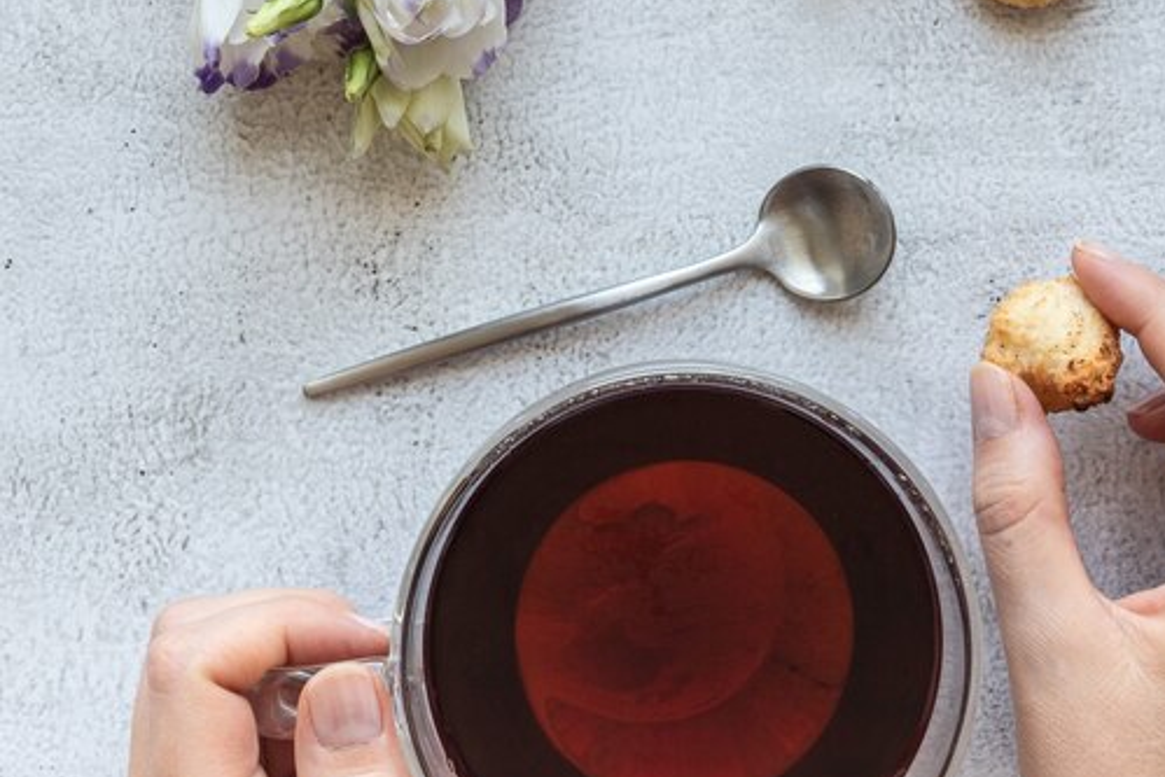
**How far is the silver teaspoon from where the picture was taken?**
Around 53.0cm.

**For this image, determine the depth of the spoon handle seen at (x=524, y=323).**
About 52.5cm from the camera.

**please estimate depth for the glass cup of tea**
About 48.3cm from the camera.

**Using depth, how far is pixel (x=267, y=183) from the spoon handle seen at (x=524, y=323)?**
It's about 6.4cm.

